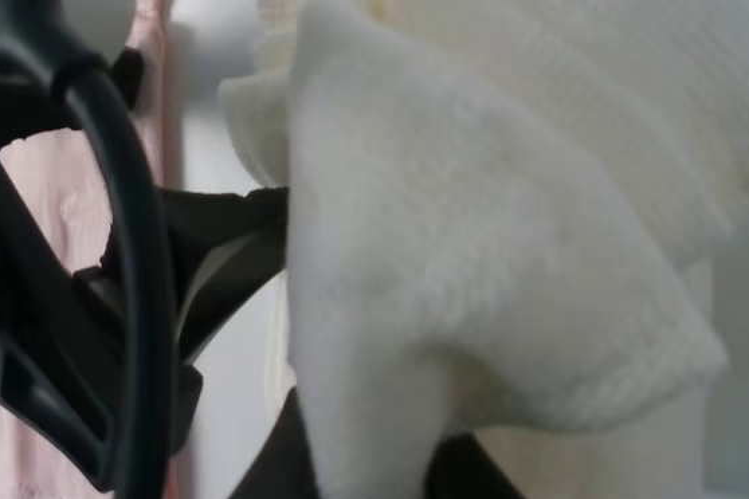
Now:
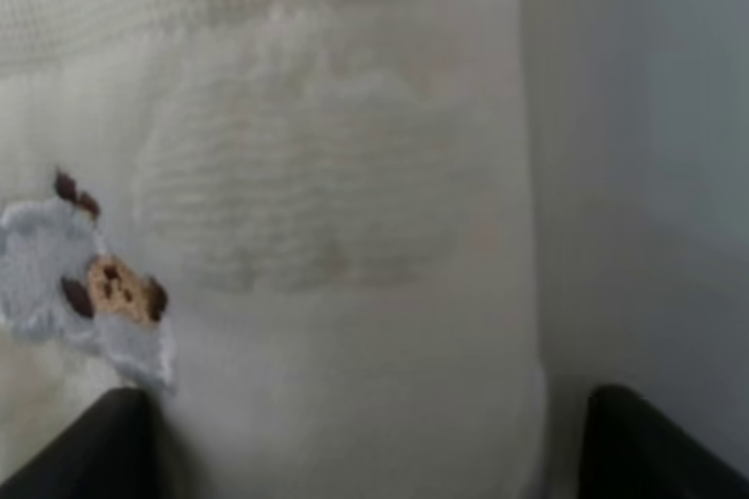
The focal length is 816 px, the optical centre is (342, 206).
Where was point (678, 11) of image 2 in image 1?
out of view
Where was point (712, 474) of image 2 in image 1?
on the gripper
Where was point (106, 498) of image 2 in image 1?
on the gripper
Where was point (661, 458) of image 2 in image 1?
on the gripper
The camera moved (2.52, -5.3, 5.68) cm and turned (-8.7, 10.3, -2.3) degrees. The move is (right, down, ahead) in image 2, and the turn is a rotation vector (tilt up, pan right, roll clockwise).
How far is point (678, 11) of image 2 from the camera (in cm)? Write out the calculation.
Match in image 1: out of view, so can't triangulate
Depth by eye ≈ 10.5 cm
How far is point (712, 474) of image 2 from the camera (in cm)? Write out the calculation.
Match in image 1: it moves with the camera, so can't triangulate
Depth by eye ≈ 9.1 cm
